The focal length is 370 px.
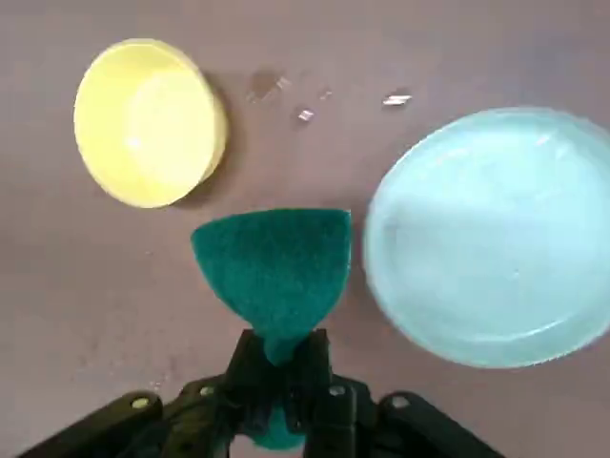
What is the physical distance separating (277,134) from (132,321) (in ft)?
0.771

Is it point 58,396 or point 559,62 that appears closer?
point 559,62

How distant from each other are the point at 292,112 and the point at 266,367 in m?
0.219

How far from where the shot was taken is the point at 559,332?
265 mm

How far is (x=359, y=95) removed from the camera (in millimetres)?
275

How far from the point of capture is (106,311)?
0.371 meters

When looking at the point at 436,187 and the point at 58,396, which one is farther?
the point at 58,396

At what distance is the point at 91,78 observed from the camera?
0.905ft

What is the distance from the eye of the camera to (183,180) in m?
0.311

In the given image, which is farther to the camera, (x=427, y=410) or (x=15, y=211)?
(x=15, y=211)

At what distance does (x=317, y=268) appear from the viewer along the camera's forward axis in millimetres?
127

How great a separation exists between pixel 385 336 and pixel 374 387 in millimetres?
50

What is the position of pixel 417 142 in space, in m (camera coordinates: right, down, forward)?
(0.081, -0.067, 0.271)

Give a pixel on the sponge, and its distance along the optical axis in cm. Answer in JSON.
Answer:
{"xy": [276, 264], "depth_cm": 12.6}

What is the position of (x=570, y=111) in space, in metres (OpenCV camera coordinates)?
(0.176, -0.082, 0.246)

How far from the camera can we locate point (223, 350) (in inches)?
13.68

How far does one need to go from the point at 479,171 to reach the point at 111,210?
12.61 inches

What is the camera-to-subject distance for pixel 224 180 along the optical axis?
0.313 m
